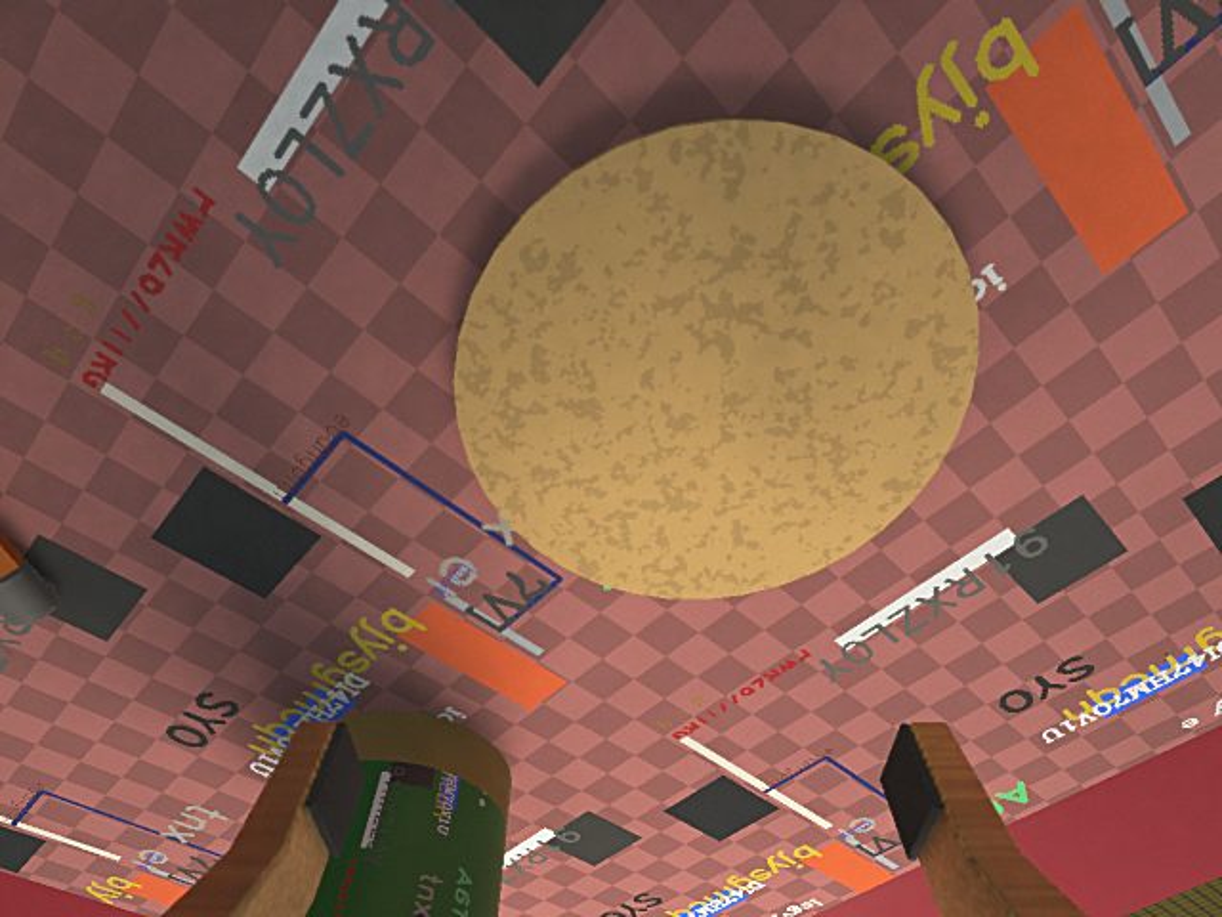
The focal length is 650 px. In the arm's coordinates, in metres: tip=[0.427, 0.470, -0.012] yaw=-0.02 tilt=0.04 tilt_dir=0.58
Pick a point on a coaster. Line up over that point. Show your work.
Coaster: pixel (716, 358)
Going straight down, the gripper lands at: (613, 576)
Gap right in the picture: about 0.020 m
Gap up in the picture: about 0.058 m
Picture right, in the arm's axes = (cos(yaw), sin(yaw)) = (cos(-0.02), sin(-0.02)) = (1.000, -0.020)
Picture up, in the arm's axes = (-sin(yaw), cos(yaw)) = (0.020, 1.000)
Move = gap right * picture right + gap up * picture up = 0.020 * (1.000, -0.020) + 0.058 * (0.020, 1.000) = (0.021, 0.058) m
Goal = tip + move = (0.427, 0.470) + (0.021, 0.058) = (0.448, 0.528) m
Distance to move = sqrt(0.021^2 + 0.058^2) = 0.062 m
Already lined up (within 0.02 m)? 0.062 >= 0.02, so no
